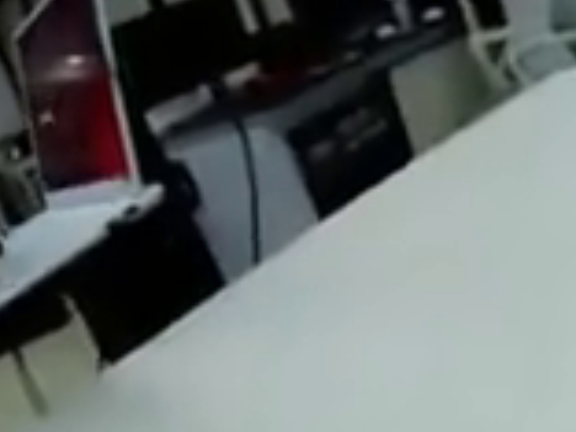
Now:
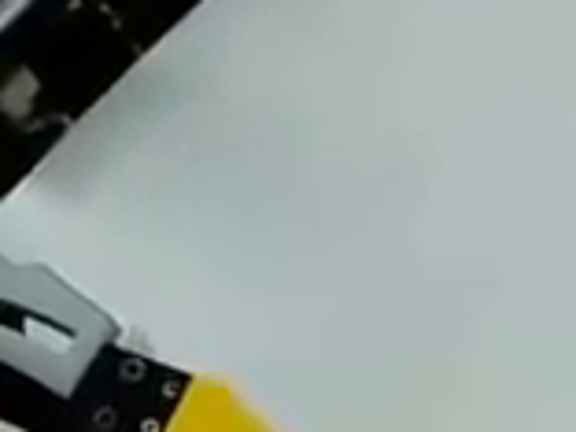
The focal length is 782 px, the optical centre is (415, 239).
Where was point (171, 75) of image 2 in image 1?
[136, 392]
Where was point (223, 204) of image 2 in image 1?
out of view
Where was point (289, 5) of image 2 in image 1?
[257, 357]
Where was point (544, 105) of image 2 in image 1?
out of view
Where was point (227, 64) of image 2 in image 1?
[199, 403]
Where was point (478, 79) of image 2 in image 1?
out of view
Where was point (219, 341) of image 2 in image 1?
out of view
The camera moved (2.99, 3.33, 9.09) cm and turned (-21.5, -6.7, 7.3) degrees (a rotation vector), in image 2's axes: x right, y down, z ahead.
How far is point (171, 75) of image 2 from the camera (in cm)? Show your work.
Match in image 1: (136, 392)
Lens distortion: too large to triangulate
Depth ~ 52.1 cm
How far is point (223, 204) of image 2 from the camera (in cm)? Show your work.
Match in image 1: out of view, so can't triangulate
Depth ~ 32.8 cm
